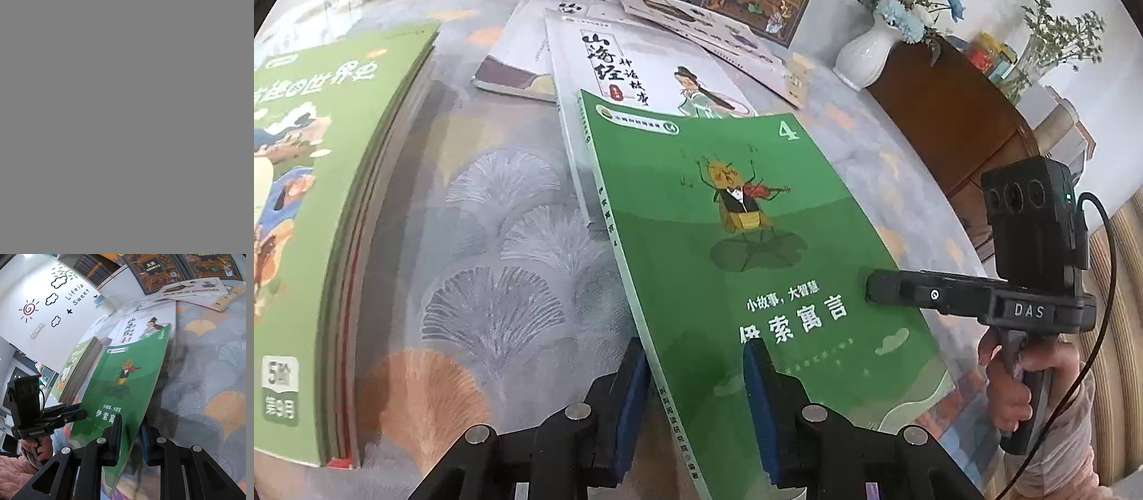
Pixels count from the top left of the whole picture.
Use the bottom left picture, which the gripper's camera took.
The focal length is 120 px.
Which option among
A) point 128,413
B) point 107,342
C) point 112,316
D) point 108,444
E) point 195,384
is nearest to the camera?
point 108,444

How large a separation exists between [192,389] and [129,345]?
0.482 ft

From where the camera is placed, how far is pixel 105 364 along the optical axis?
9.37 inches

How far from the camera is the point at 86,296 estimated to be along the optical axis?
1.57 m

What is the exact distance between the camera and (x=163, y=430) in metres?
0.11

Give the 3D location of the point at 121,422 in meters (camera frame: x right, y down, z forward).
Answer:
(-0.002, 0.044, 0.107)

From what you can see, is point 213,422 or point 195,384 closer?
point 213,422

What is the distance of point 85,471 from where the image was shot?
0.04 metres

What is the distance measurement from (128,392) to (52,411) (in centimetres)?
17.9

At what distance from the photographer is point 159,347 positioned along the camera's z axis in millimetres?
153

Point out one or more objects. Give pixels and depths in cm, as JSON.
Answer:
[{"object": "green book", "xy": [127, 386], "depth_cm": 16.3}]

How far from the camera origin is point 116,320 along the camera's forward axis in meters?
0.43

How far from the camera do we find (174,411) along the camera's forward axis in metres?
0.12

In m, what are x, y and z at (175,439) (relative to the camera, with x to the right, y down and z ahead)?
(0.054, 0.062, 0.097)

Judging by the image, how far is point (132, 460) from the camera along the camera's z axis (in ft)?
0.37

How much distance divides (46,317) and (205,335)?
183.7cm

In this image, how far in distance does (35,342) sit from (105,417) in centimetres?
168.4

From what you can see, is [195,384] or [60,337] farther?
[60,337]
